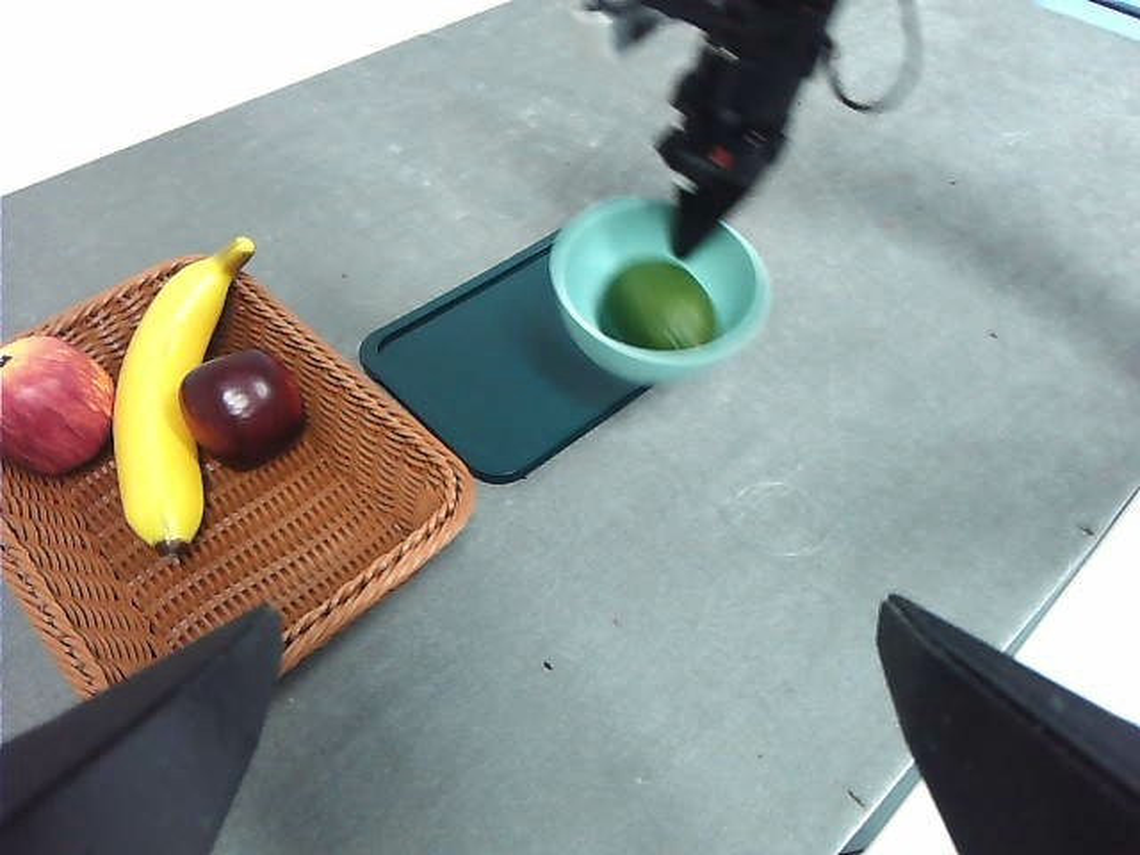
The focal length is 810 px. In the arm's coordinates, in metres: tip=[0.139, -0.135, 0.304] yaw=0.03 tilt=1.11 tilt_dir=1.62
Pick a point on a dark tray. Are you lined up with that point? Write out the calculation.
Dark tray: at (490, 366)
Going straight down, the gripper lands: below the image
Gap right in the image ≈ -0.073 m
Gap up in the image ≈ 0.334 m
Image right, in the arm's axes = (cos(yaw), sin(yaw)) = (cos(0.03), sin(0.03)) = (1.000, 0.030)
Image up, in the arm's axes = (-sin(yaw), cos(yaw)) = (-0.030, 1.000)
Move = gap right · image right + gap up · image up = -0.073 · (1.000, 0.030) + 0.334 · (-0.030, 1.000) = (-0.083, 0.332) m
Goal = tip + move = (0.139, -0.135) + (-0.083, 0.332) = (0.056, 0.197) m
Length of the move = √((-0.083)² + 0.332²) = 0.342 m
Lined up (within 0.02 m)? 0.342 ≥ 0.02, so no
